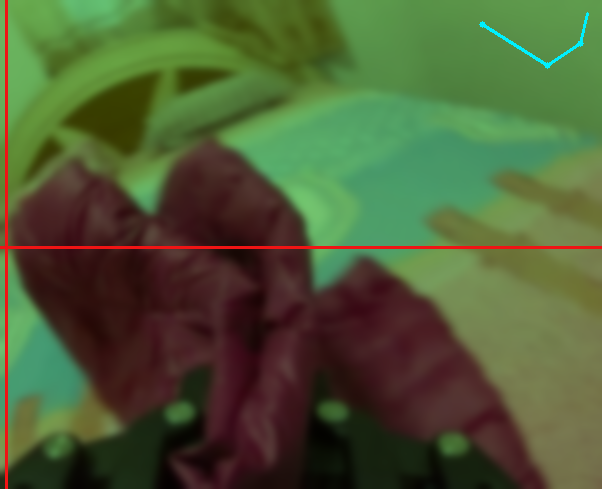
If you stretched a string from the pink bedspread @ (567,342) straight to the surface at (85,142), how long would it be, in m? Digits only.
1.83
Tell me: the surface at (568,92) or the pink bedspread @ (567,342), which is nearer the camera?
pink bedspread @ (567,342)
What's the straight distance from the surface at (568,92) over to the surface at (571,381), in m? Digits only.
1.41
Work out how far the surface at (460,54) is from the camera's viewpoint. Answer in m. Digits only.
1.62
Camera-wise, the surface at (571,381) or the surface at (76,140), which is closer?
surface at (571,381)
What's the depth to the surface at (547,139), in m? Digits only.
0.56
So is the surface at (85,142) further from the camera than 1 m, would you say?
Yep.
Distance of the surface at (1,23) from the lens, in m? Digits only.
1.26
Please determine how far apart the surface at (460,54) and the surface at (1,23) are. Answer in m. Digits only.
2.23
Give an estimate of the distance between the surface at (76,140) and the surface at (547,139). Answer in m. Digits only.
1.80
